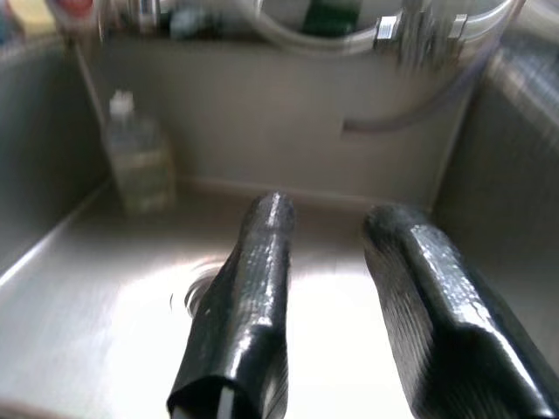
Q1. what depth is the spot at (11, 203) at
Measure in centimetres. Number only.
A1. 41.2

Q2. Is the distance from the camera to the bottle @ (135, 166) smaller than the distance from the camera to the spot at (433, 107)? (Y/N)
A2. N

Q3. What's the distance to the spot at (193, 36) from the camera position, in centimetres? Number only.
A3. 42.4

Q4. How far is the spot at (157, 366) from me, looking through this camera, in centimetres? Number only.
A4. 33.4

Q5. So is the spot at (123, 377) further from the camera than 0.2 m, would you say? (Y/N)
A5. Y

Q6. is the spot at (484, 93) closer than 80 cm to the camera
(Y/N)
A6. Y

